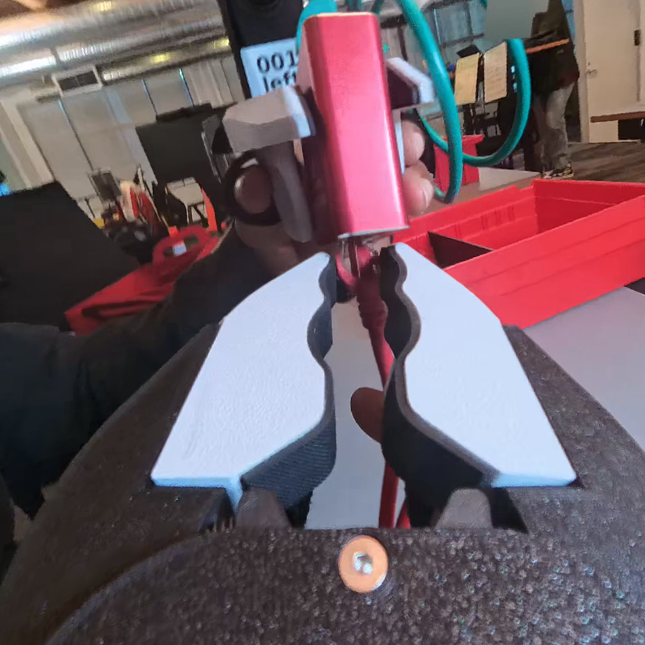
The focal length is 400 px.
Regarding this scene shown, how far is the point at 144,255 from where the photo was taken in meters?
4.09

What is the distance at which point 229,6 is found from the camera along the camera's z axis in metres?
0.20

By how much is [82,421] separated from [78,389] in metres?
0.02

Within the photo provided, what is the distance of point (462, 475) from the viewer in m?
0.07

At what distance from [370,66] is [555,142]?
4.29m

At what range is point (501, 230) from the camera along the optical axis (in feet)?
1.87

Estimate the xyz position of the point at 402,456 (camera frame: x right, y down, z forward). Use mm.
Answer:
(15, 23, 74)

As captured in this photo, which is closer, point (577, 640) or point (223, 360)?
point (577, 640)

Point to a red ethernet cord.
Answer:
[377, 326]

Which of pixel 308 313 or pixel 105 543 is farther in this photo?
pixel 308 313

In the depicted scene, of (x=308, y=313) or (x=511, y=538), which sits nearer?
(x=511, y=538)

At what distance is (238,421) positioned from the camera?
0.08 metres

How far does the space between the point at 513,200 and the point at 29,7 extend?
243.80 inches

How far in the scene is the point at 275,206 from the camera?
6.91 inches

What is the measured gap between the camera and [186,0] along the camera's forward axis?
455.3 centimetres

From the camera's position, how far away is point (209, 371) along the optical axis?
86 mm

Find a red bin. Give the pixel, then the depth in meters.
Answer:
[559,242], 0.369 meters

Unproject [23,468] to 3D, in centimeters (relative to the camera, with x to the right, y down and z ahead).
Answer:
(-22.2, 10.6, 34.5)

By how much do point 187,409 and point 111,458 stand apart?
1.3 cm
